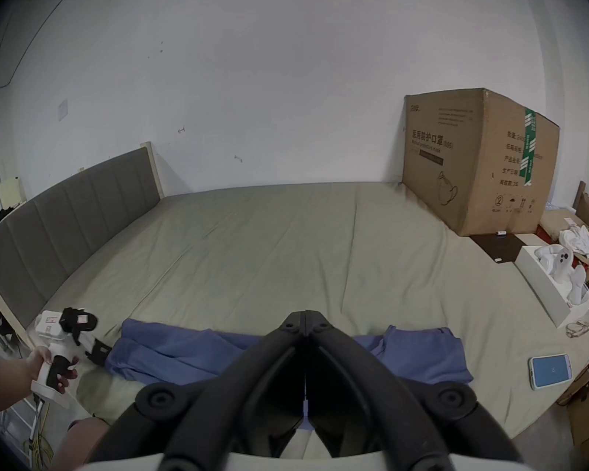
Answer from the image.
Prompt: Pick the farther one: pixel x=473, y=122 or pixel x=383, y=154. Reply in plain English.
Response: Of the pair pixel x=473, y=122 and pixel x=383, y=154, the one farther out is pixel x=383, y=154.

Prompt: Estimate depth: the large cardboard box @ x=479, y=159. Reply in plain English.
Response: The camera is separated from the large cardboard box @ x=479, y=159 by 436 mm.

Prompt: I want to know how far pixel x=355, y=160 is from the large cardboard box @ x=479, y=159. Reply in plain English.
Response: Going straight from pixel x=355, y=160 to the large cardboard box @ x=479, y=159 covers 678 mm.

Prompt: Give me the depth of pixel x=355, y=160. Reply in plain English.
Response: Pixel x=355, y=160 sits 1049 mm from the camera.

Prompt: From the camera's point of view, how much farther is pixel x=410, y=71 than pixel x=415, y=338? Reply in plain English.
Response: The front-to-back separation from pixel x=415, y=338 back to pixel x=410, y=71 is 465 mm.

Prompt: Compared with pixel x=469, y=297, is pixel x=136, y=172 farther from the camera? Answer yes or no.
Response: Yes

